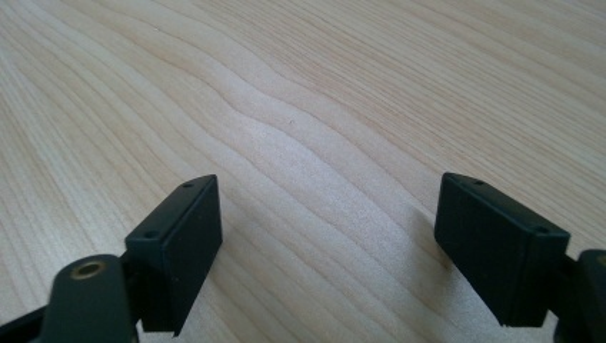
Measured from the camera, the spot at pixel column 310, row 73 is 5.6 inches away.
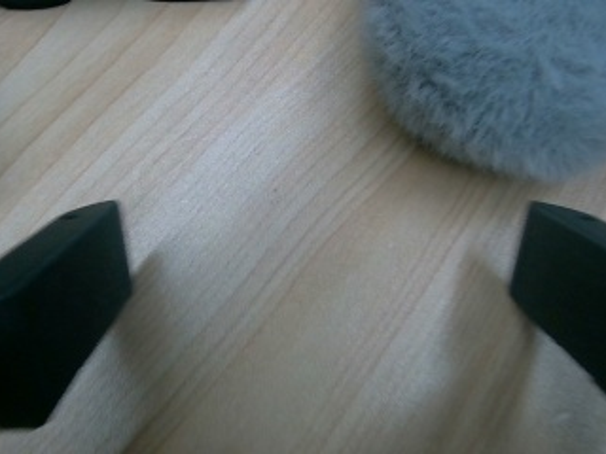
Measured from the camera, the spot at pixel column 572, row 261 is 2.9 inches away.
